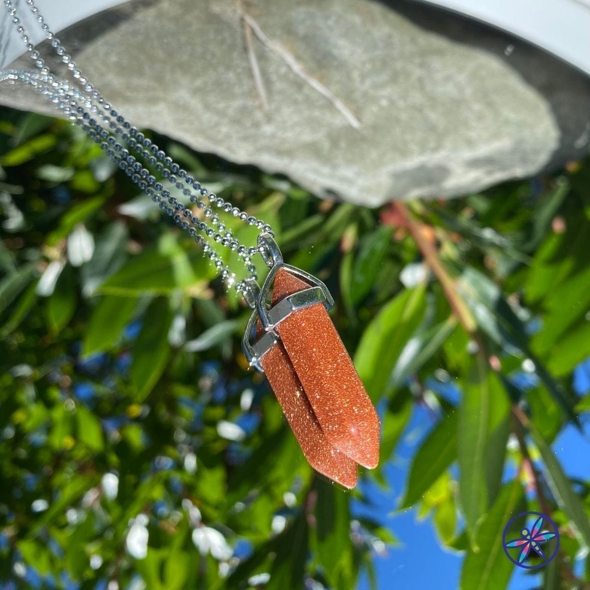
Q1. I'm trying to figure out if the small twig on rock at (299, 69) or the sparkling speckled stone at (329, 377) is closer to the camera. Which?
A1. sparkling speckled stone

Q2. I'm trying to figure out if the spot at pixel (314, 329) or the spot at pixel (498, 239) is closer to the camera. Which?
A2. spot at pixel (314, 329)

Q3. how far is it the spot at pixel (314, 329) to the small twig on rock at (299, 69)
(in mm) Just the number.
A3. 62

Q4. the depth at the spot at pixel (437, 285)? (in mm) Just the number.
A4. 199

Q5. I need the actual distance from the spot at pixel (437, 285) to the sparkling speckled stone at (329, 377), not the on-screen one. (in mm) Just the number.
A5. 64

